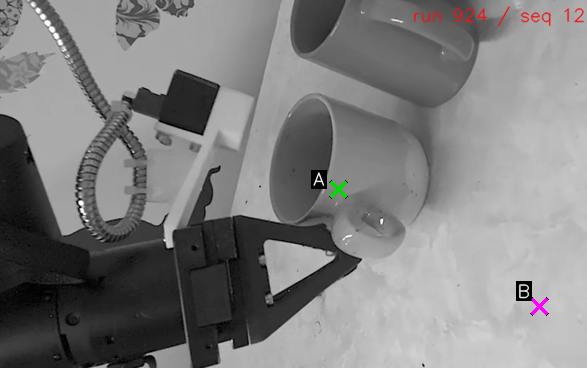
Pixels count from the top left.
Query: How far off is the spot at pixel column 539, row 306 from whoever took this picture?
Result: 23.8 centimetres
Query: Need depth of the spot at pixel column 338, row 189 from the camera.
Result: 28.8 centimetres
